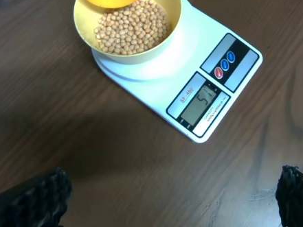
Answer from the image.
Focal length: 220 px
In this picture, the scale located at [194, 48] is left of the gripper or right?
Right
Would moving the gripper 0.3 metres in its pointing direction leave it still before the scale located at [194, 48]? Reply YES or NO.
NO
